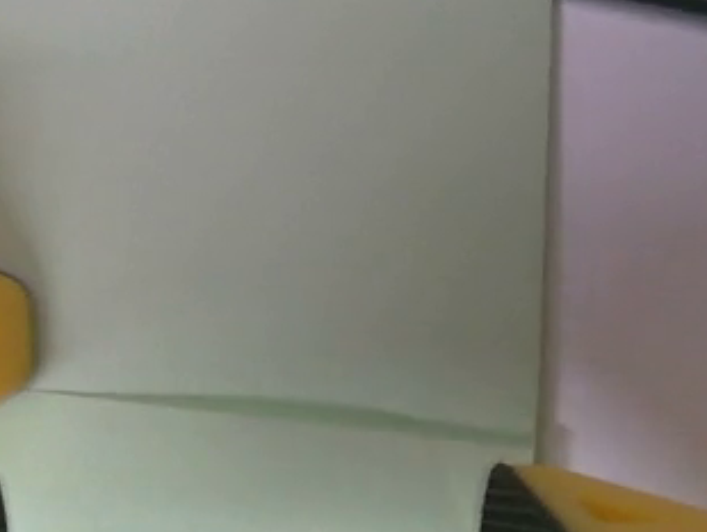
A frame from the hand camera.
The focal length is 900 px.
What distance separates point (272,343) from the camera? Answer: 12.1 centimetres
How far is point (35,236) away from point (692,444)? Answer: 8.9 centimetres
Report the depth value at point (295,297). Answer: 12.2 centimetres
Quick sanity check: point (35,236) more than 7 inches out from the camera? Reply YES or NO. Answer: NO
